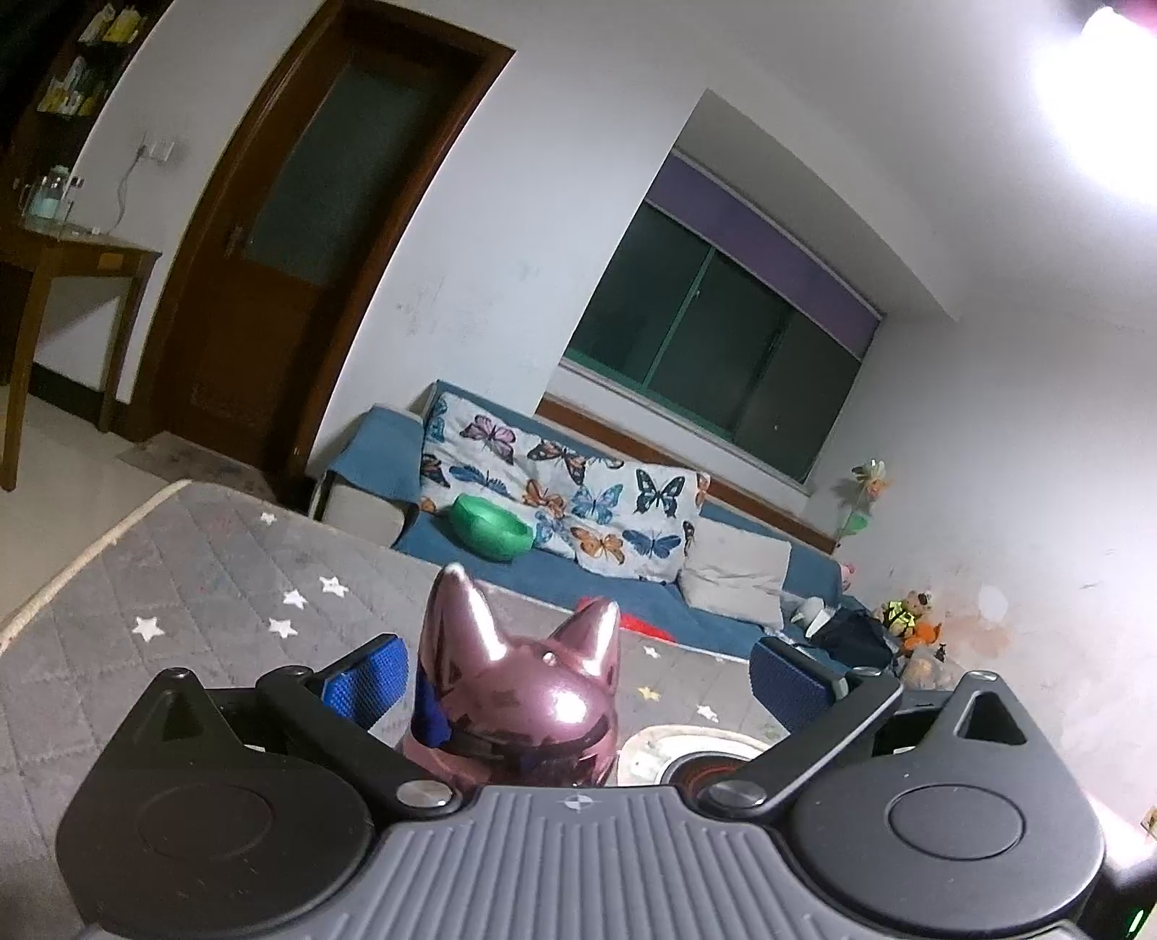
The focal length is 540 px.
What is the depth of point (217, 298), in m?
1.793
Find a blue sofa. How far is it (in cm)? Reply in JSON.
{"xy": [651, 600], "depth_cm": 191.6}
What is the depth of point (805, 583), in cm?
256.4
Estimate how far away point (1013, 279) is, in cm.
208.3
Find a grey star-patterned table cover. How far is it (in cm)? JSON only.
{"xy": [181, 578], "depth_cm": 32.1}
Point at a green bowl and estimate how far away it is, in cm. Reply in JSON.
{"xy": [492, 527], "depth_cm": 150.2}
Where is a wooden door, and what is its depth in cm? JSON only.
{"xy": [288, 253], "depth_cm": 183.9}
